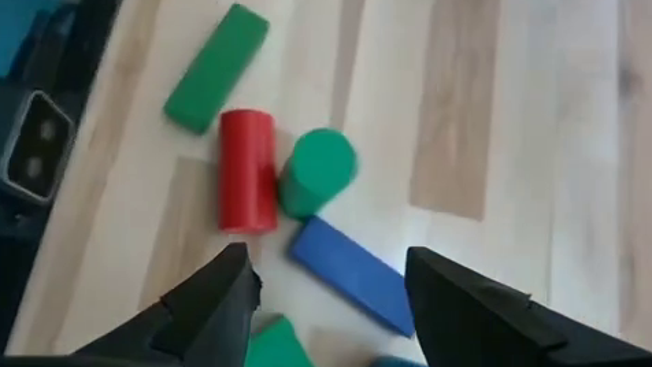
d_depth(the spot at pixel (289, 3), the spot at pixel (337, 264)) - 48mm
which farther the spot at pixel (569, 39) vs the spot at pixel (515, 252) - the spot at pixel (569, 39)
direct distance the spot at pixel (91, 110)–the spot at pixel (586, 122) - 299mm
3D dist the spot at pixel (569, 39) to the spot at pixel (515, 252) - 153mm
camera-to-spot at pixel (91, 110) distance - 230mm
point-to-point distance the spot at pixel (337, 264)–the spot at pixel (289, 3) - 160mm
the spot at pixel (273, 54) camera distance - 261mm
